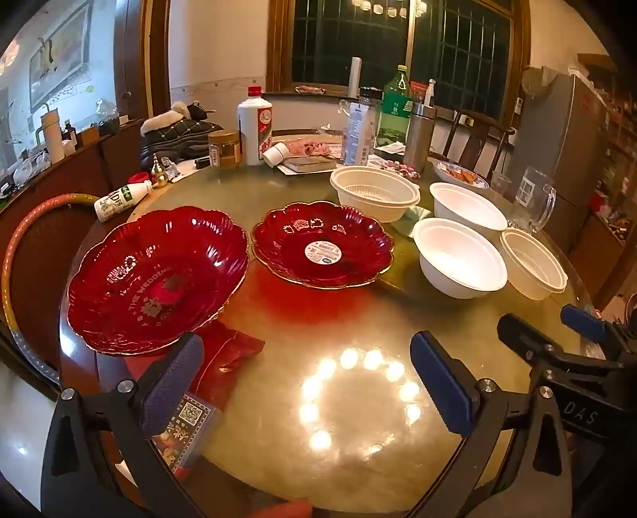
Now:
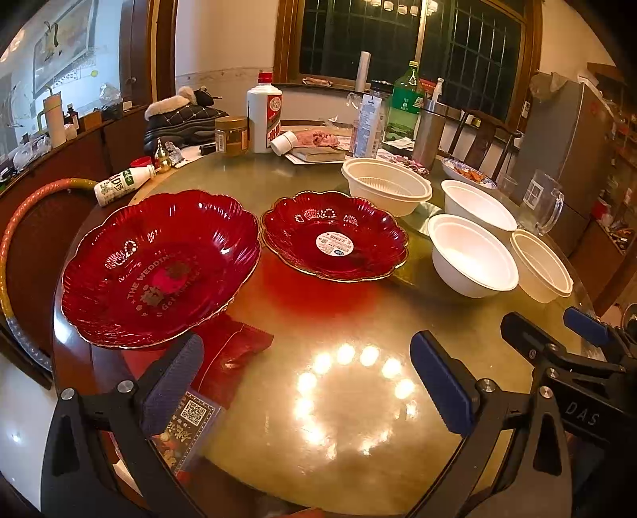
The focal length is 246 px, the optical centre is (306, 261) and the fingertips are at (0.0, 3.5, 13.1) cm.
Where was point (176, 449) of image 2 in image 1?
[175, 447]
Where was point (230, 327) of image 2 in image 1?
[224, 334]
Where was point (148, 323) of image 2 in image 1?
[148, 332]
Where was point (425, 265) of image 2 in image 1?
[413, 269]
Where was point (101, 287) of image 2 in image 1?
[104, 300]
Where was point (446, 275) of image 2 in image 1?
[433, 278]
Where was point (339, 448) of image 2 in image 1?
[335, 448]
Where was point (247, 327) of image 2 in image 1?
[240, 334]
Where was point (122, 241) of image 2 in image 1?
[122, 257]
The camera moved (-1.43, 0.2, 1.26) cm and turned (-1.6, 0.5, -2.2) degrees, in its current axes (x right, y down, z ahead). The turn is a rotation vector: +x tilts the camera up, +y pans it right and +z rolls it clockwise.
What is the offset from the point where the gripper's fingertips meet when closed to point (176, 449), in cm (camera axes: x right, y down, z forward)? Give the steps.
In image 1: (175, 447)
Lens distortion: too large to triangulate
Depth ≈ 11.6 cm
Right of the camera ≈ -9.1 cm
Down from the camera ≈ 13.1 cm
From the fingertips = (right, down, depth) - fingertips = (-9.1, 13.1, 11.6) - (0.0, 3.5, 13.1) = (-9.1, 9.6, -1.5) cm
If I closed now, would that point be between the fingertips? no
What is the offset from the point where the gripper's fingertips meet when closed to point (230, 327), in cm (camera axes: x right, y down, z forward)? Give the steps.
In image 1: (224, 334)
Lens distortion: too large to triangulate
Depth ≈ 20.5 cm
Right of the camera ≈ -6.8 cm
Down from the camera ≈ 5.8 cm
From the fingertips = (right, down, depth) - fingertips = (-6.8, 5.8, 20.5) - (0.0, 3.5, 13.1) = (-6.8, 2.3, 7.4) cm
If I closed now, would that point be between the fingertips? no
